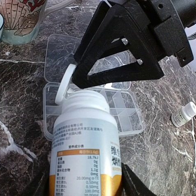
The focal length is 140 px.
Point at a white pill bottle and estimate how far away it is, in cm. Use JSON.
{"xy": [85, 143], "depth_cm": 7.6}
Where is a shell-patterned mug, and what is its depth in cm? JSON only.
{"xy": [20, 20], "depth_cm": 16.2}
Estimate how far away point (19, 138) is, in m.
0.129
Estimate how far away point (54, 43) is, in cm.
23.1
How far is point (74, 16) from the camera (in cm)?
32.3
